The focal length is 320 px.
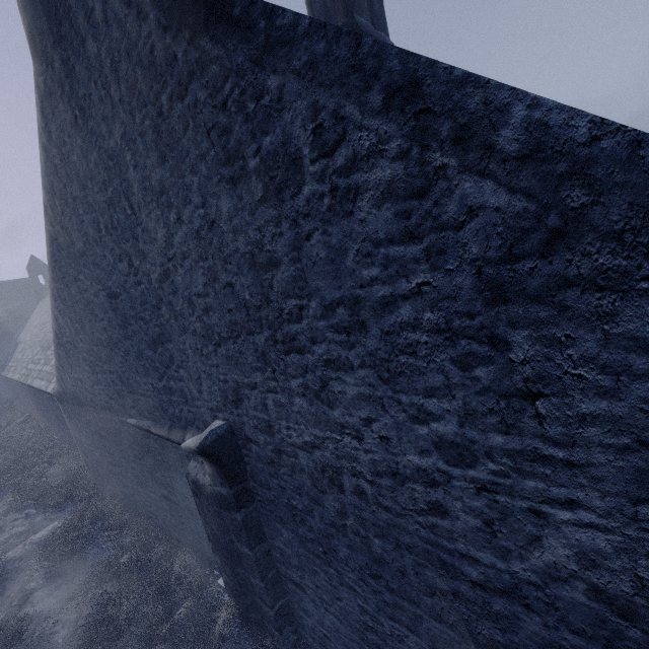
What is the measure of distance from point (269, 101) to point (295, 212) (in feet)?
2.15

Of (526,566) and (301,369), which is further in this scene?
(301,369)

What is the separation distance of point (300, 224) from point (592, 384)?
169 centimetres

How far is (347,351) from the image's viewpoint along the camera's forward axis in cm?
212

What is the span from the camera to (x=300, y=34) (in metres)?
1.76

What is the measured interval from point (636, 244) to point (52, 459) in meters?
16.6

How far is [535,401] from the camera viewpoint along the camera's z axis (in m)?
1.44

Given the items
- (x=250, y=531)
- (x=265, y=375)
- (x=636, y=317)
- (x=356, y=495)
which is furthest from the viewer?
(x=250, y=531)

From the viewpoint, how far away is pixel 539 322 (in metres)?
1.34

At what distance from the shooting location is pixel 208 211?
108 inches

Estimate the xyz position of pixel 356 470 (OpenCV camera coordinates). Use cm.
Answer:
(24, 109, 242)

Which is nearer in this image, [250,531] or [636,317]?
[636,317]

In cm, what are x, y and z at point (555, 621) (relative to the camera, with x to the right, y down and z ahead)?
(121, 155, 170)

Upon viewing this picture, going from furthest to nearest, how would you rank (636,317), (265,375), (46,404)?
(46,404) → (265,375) → (636,317)

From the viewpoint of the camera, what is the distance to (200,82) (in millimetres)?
2330

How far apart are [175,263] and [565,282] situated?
3.34 meters

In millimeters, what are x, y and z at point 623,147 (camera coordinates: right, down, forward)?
(1010, -599, 1098)

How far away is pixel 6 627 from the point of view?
5.39 metres

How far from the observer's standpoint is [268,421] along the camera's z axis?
121 inches

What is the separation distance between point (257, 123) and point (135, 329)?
3834 millimetres

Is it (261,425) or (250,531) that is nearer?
(261,425)

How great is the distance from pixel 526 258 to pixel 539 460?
0.94 metres

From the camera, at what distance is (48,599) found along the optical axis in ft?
19.9
